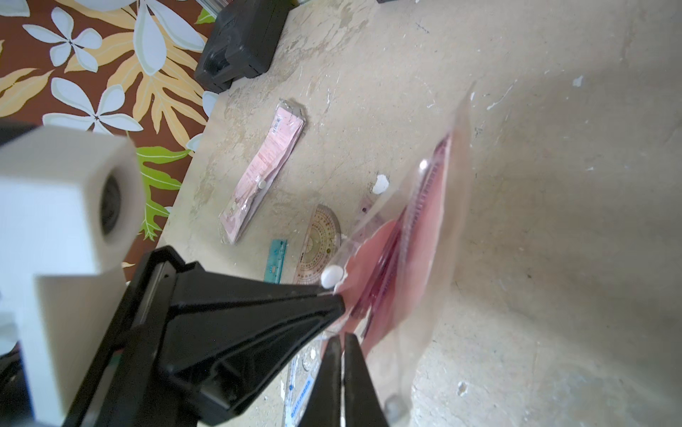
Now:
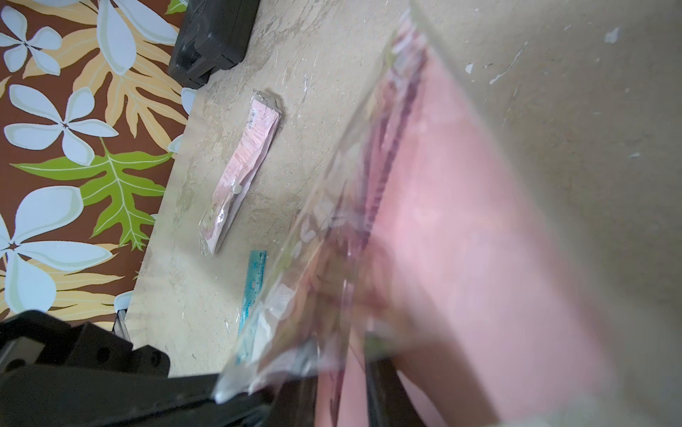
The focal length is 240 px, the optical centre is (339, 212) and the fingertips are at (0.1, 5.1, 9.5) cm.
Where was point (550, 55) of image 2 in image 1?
[533, 91]
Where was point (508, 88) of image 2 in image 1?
[501, 113]
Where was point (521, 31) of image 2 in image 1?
[513, 71]
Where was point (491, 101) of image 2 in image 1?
[487, 123]
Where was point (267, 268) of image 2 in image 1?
[287, 255]
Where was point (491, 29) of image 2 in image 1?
[490, 66]
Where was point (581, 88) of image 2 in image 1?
[555, 118]
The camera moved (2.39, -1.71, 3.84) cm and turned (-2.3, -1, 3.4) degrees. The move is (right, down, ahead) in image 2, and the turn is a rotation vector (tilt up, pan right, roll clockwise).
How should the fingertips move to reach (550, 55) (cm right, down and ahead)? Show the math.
Match in image 1: (533, 91)
Lens distortion: small, but non-square pixels can throw off triangulation
Estimated depth ≈ 14.8 cm
Right of the camera ≈ 13.1 cm
Down from the camera ≈ -9.1 cm
Offset = (right, down, depth) - fingertips = (13.1, -9.1, 14.8) - (0.1, 5.1, 9.5) = (13.0, -14.2, 5.3) cm
If I closed now, would that point be between the fingertips? no
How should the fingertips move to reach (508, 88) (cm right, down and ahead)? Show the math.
Match in image 1: (501, 113)
Lens distortion: small
Corrected for the turn = (501, 113) rotated by (2.3, 1, -3.4) degrees = (504, 90)
Shift in x = 504 - 508 = -4 px, too small to triangulate
Estimated depth ≈ 15.8 cm
Right of the camera ≈ 11.2 cm
Down from the camera ≈ -7.7 cm
Offset = (right, down, depth) - fingertips = (11.2, -7.7, 15.8) - (0.1, 5.1, 9.5) = (11.1, -12.8, 6.3) cm
If I closed now, would that point be between the fingertips? no
